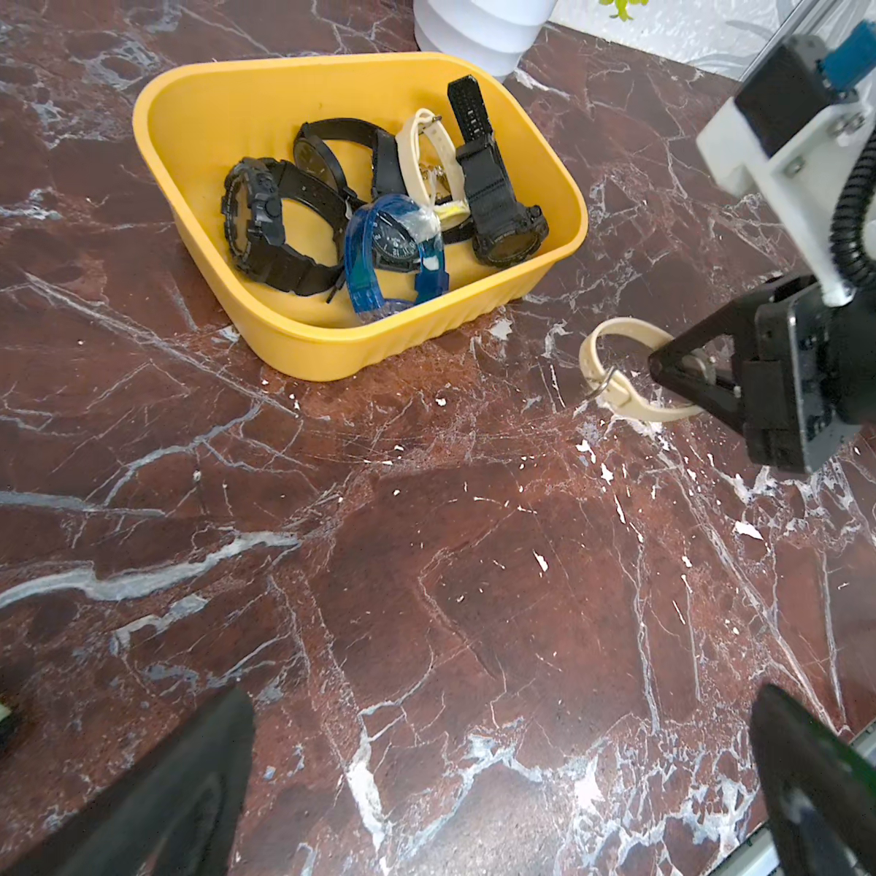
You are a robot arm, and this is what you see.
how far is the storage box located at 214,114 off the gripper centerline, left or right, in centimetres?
left 15.8

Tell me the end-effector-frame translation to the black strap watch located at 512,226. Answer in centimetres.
right 0.4 / up 5.7 / forward 28.6

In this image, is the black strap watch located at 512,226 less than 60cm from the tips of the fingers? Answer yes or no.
yes

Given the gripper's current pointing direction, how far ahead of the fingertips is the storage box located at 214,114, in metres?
0.250

